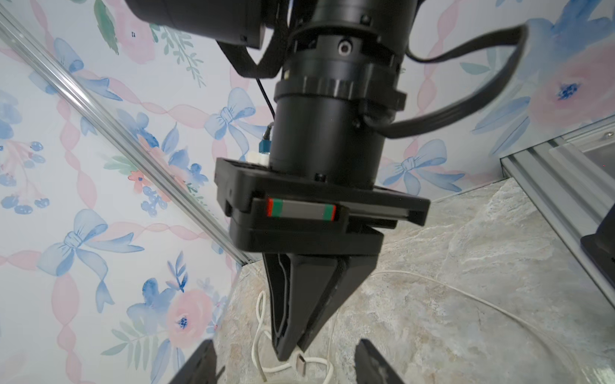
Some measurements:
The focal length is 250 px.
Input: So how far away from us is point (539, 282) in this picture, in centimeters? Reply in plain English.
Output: Point (539, 282) appears at a camera distance of 36.4 centimeters.
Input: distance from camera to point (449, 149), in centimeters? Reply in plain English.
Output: The camera sees point (449, 149) at a depth of 55.5 centimeters.
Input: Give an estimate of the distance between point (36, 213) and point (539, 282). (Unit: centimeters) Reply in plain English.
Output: Point (539, 282) lies at a distance from point (36, 213) of about 84.3 centimeters.
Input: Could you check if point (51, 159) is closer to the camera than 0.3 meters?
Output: no
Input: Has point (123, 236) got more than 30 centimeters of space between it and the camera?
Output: yes
